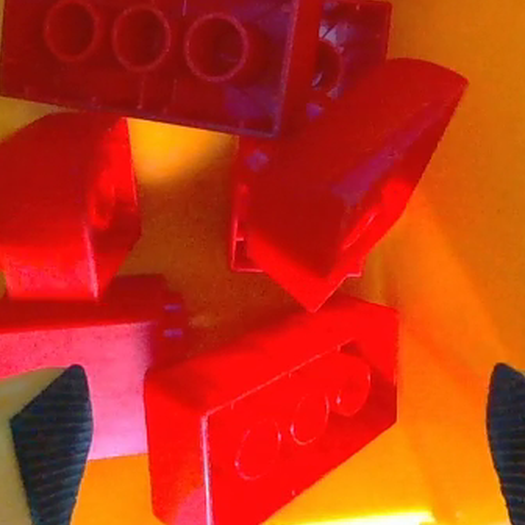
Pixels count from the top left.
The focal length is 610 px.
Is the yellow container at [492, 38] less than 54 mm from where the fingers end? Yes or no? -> No
